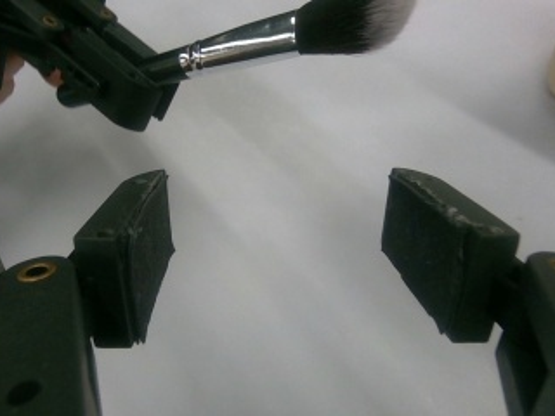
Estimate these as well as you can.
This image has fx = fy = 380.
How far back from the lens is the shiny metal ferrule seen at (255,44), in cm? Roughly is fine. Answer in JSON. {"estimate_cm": 13}
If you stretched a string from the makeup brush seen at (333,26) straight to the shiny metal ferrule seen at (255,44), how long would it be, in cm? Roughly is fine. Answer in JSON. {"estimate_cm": 3}
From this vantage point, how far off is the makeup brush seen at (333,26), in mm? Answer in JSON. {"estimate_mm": 114}
